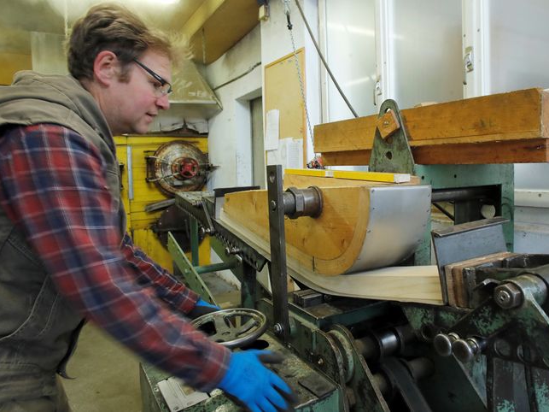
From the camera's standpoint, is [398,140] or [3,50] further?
[3,50]

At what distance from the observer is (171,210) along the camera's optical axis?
427 cm

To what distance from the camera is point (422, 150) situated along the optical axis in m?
0.99

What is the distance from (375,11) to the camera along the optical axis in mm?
2098

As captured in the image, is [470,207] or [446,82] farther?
[446,82]

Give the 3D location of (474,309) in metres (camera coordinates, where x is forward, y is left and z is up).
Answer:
(0.65, -0.34, -0.18)

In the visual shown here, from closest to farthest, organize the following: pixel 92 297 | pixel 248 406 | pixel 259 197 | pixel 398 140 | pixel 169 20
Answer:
1. pixel 92 297
2. pixel 248 406
3. pixel 398 140
4. pixel 259 197
5. pixel 169 20

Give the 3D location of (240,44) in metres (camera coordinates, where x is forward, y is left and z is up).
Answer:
(3.76, 0.33, 1.57)

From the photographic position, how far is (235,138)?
3914mm

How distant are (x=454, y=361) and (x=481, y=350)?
325mm

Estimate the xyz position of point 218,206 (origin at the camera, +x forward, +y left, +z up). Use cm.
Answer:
(153, 22, 0)

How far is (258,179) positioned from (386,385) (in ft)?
10.4

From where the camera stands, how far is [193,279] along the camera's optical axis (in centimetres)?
189

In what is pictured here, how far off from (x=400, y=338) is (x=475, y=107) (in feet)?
1.84

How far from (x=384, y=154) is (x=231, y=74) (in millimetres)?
3251

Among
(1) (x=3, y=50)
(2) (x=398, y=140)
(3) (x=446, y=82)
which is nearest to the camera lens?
(2) (x=398, y=140)

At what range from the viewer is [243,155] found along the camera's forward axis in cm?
391

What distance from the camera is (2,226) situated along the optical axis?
0.67 metres

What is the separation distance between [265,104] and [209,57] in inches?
65.2

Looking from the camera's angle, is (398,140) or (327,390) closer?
(327,390)

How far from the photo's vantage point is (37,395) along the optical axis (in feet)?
2.63

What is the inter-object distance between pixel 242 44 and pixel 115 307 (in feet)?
11.6

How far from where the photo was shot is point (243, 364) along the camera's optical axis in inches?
29.4
